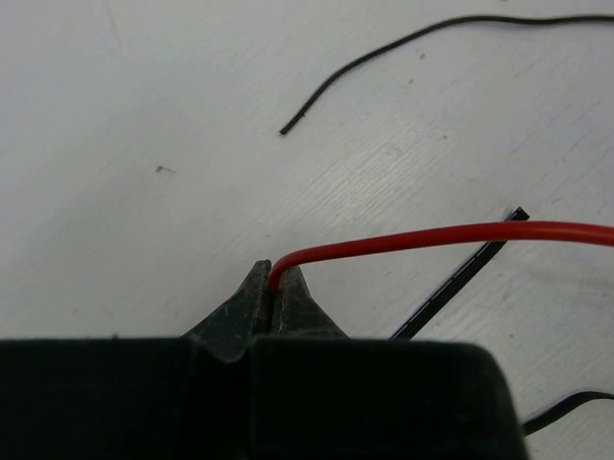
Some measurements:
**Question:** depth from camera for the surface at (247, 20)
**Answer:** 21.5 cm.

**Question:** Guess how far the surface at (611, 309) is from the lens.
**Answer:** 20.7 cm.

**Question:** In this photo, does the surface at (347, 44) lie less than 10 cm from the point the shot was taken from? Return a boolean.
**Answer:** False

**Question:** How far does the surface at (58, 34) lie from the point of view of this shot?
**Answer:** 21.6 cm.

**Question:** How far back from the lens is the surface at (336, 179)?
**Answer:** 21.1 cm.

